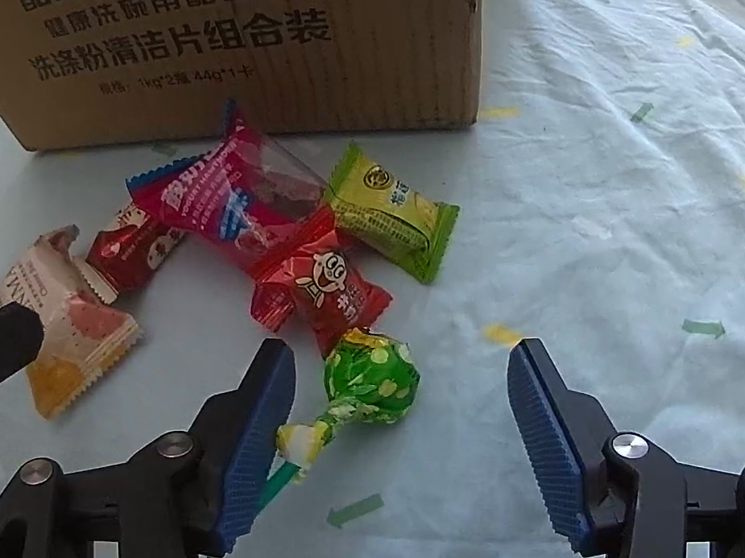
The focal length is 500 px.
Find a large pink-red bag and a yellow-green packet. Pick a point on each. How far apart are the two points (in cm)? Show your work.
Large pink-red bag: pixel (242, 202), depth ≈ 13.9 cm
Yellow-green packet: pixel (394, 222), depth ≈ 14.8 cm
Difference in the image plane ≈ 4.4 cm
Depth difference = 14.8 - 13.9 = 0.9 cm
Straight-line distance = sqrt(difference in the image plane^2 + depth difference^2) = sqrt(4.4^2 + 0.9^2) = 4.5 cm
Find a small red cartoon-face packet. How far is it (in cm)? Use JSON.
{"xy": [326, 290], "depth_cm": 12.5}
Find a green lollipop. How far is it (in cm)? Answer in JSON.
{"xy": [370, 377], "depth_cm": 11.6}
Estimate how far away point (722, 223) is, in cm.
15.2
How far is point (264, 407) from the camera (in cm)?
9.2
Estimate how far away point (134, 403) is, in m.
0.136
